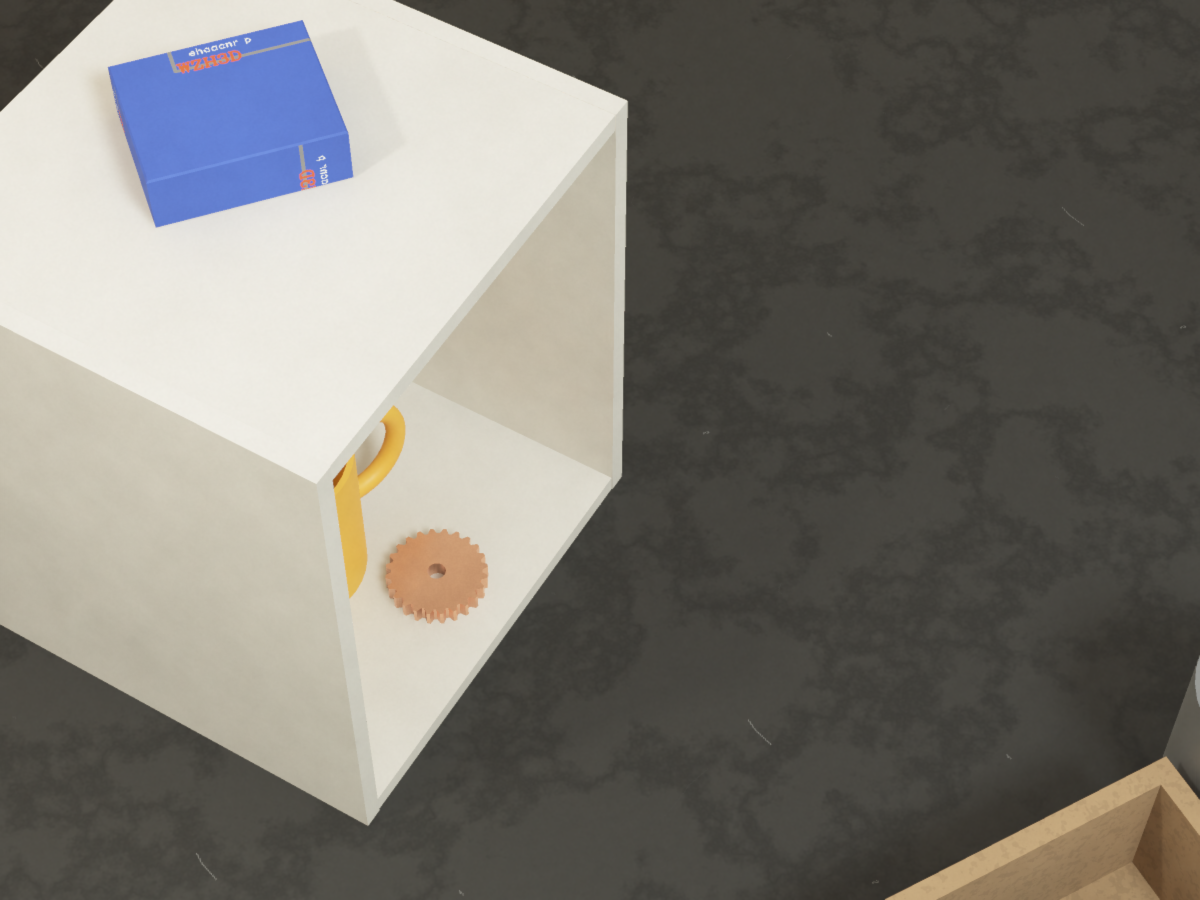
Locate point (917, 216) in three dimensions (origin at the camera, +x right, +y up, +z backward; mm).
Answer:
(173, 128, -1380)

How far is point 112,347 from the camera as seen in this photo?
981mm

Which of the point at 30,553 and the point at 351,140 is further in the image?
the point at 30,553

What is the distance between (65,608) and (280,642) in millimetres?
150

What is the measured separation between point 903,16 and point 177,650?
60.7cm

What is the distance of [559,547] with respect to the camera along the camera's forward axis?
1.239 metres

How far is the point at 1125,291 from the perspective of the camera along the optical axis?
134.9 centimetres

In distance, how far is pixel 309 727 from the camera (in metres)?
1.112

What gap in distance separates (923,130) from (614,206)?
37.0 centimetres

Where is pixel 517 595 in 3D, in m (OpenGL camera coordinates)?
(-0.040, -0.070, -1.222)

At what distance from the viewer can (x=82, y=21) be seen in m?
1.469

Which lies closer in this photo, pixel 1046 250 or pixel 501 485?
pixel 501 485

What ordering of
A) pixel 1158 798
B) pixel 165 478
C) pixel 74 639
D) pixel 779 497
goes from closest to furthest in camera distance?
pixel 165 478, pixel 1158 798, pixel 74 639, pixel 779 497

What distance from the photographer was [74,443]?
1.029 metres

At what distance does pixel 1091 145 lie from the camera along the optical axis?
141.2cm

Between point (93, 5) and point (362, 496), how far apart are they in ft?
1.357

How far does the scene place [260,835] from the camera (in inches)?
45.48
